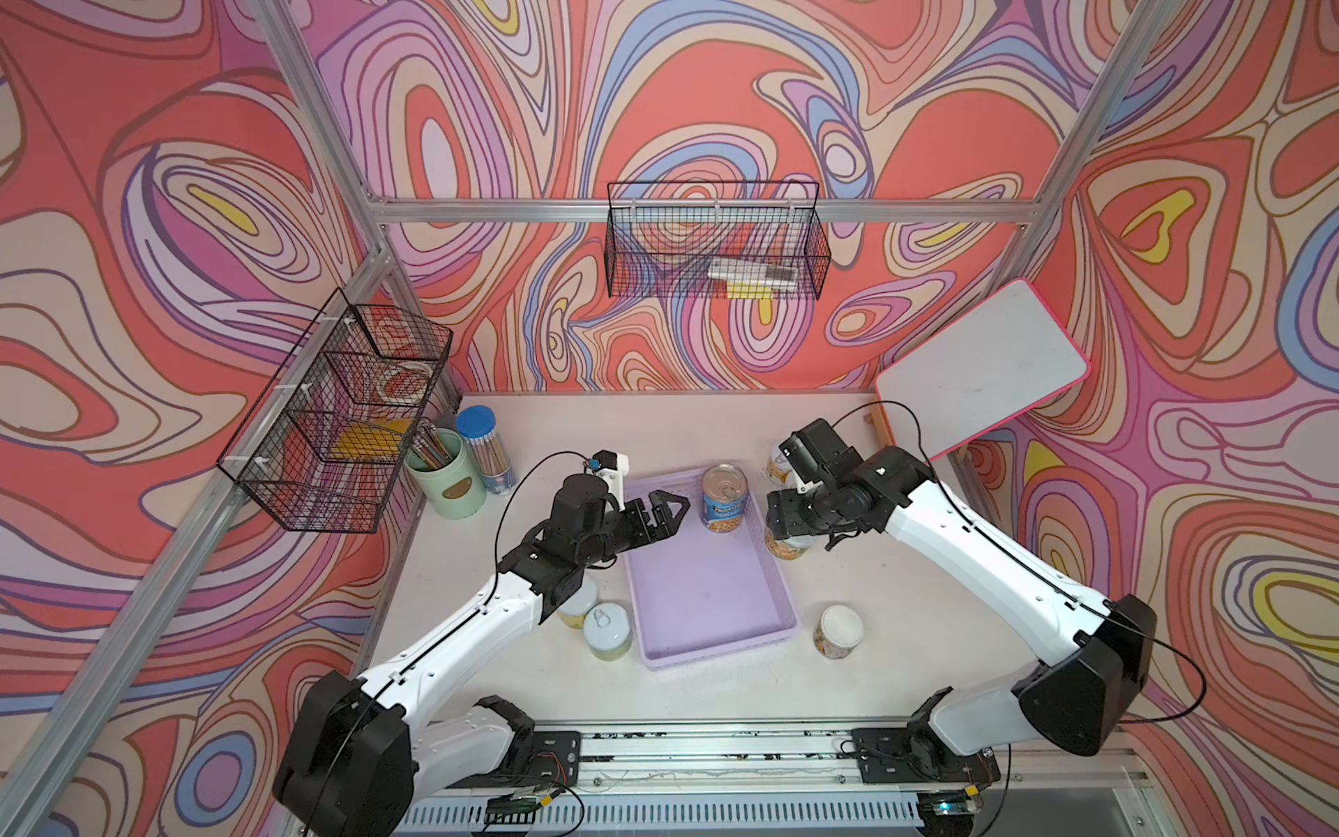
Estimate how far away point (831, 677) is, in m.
0.833
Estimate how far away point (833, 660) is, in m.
0.841
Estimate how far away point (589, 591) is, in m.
0.862
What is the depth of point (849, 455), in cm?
59.7
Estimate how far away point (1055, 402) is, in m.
0.895
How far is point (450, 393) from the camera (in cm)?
122.9
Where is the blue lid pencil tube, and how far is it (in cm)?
(478, 425), 90.6 cm
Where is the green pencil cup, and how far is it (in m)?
(439, 463), 0.938 m
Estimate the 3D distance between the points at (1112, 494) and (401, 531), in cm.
126.0
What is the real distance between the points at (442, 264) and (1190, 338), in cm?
119.0
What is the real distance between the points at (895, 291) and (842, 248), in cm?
15.8
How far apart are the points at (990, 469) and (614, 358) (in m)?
0.859
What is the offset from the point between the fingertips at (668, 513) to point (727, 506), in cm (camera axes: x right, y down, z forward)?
10.4, 0.3, 11.0
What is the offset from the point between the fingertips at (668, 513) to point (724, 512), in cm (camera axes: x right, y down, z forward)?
10.0, 1.6, 12.0
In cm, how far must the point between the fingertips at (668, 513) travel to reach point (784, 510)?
19.3
